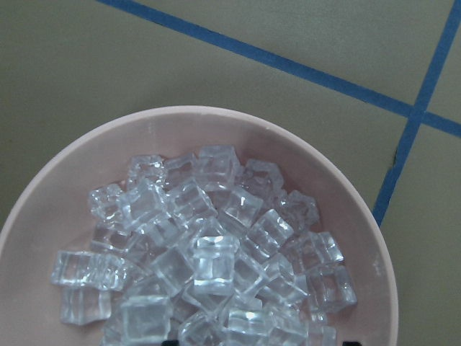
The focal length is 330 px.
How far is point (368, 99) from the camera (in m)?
0.256
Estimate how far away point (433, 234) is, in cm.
25.4
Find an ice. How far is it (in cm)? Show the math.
Location: (85, 305)
Edge pixels: (61, 305), (110, 307)
Span in pixels = √((110 - 61)² + (307 - 305)²) = 49 px
True span ≈ 2.9 cm
Distance from the camera = focal length × true span / span in pixels = 330 × 2.9 / 49 = 19.5 cm
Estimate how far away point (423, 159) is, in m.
0.255
